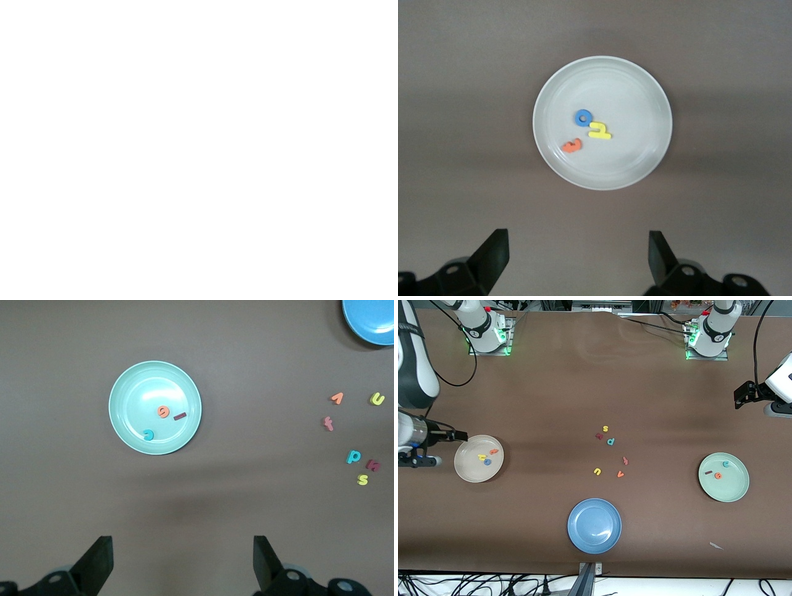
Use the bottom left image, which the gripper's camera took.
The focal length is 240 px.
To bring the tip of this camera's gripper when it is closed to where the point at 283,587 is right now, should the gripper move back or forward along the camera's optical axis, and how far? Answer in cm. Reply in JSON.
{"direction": "back", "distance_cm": 6.8}

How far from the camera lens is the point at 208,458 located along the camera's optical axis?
54.7 cm

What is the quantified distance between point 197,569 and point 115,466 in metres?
0.319

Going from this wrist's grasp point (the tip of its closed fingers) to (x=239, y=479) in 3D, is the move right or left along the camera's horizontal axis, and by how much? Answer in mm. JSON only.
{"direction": "right", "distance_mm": 104}

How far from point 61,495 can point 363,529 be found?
728 mm

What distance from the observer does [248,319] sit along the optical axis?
506 millimetres

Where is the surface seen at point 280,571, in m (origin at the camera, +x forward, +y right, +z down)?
(0.110, 0.038, 0.056)

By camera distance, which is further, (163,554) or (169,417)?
(163,554)

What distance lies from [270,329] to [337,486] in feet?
1.273

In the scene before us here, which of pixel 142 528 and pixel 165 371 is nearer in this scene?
pixel 165 371

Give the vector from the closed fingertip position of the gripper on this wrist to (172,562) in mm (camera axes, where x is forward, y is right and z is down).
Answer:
(418, -54, 211)

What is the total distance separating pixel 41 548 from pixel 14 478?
0.590 ft

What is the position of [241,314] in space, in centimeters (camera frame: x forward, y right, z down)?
(50.5, 9.0, -29.0)

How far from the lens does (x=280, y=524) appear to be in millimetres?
570

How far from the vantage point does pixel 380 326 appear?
0.502 meters

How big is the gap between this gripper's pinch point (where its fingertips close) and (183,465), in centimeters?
38.7

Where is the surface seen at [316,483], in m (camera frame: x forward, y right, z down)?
(0.558, 0.277, 0.077)

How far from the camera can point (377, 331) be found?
503 mm

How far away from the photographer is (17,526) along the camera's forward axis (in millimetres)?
567

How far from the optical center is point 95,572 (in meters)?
0.124

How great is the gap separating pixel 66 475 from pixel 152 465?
203 millimetres

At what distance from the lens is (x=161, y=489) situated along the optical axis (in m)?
0.557

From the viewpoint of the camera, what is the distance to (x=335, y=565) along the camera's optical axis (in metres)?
0.587

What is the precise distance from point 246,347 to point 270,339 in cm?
5.6
